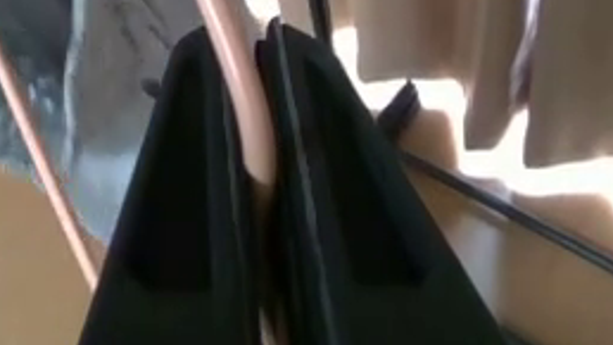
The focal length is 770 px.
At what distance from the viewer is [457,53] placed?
115.8 centimetres

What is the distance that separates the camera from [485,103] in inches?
48.09

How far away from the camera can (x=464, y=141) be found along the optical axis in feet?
4.115

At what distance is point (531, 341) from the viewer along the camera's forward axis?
3.682 feet

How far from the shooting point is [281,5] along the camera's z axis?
1.311 meters
